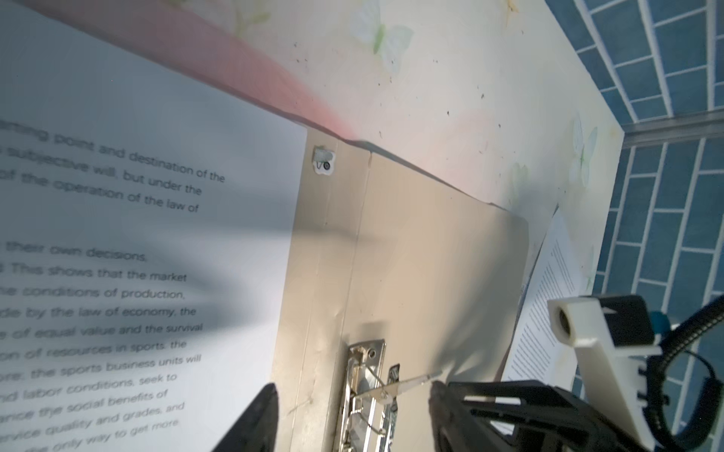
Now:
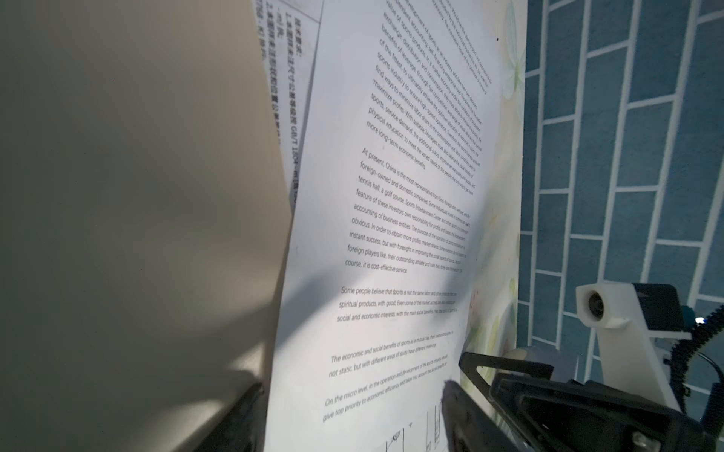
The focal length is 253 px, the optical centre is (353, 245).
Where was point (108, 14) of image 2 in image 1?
[495, 295]
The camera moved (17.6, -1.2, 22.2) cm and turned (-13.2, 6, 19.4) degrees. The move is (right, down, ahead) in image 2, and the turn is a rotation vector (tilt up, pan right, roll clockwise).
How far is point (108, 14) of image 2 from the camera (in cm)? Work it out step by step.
Same point in image 1: (495, 295)
Lens distortion: small, but non-square pixels can throw off triangulation
Depth ≈ 5.8 cm
